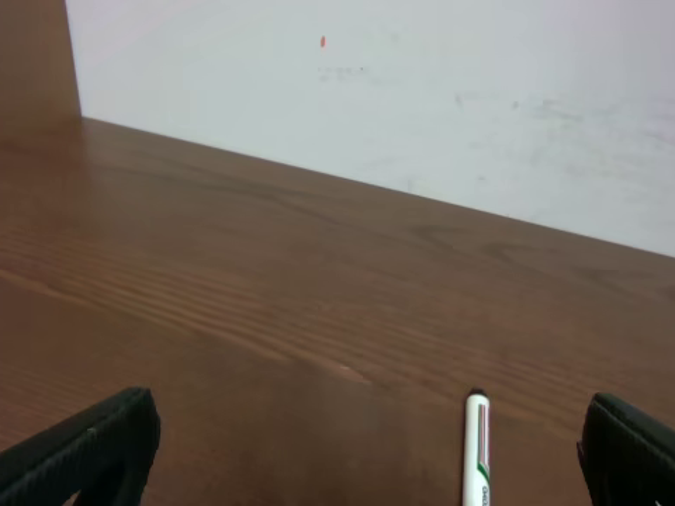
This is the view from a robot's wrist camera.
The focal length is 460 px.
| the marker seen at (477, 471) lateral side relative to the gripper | right |
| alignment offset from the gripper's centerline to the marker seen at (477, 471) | 0.065 meters right, then 0.155 meters down |
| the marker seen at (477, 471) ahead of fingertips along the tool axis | 0.109 meters |
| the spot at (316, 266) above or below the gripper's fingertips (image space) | above |
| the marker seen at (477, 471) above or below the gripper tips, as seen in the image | below |
